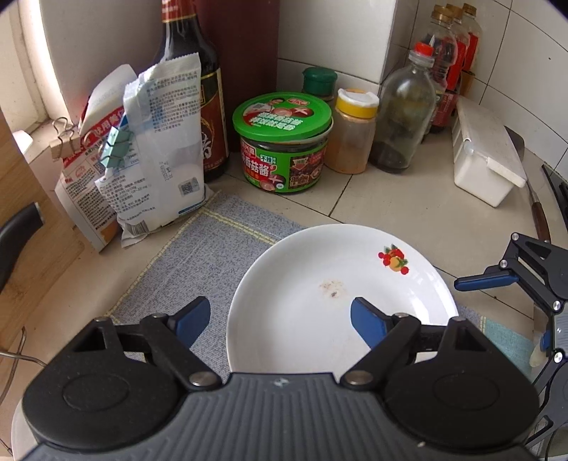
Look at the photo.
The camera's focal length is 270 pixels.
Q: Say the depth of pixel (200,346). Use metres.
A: Approx. 0.190 metres.
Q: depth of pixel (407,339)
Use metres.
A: Approx. 0.077 metres.
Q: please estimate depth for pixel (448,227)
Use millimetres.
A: Approx. 276 millimetres.
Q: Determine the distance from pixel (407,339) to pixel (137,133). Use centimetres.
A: Approx. 23.0 centimetres.
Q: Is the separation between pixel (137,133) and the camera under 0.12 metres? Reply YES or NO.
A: NO.
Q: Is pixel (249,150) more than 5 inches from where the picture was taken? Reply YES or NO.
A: YES.
